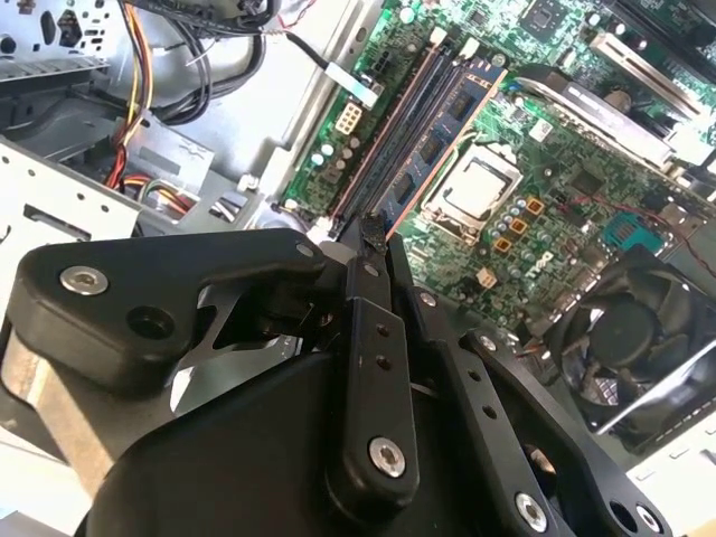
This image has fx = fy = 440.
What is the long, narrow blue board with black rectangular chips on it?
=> It is a computer memory module.
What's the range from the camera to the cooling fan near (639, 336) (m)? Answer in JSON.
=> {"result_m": 0.255}
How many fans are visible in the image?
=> There is one fan visible in the image.
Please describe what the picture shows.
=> The picture shows a black mechanical gripper reaching into an open computer case that contains a green motherboard and bundles of coloured cables.
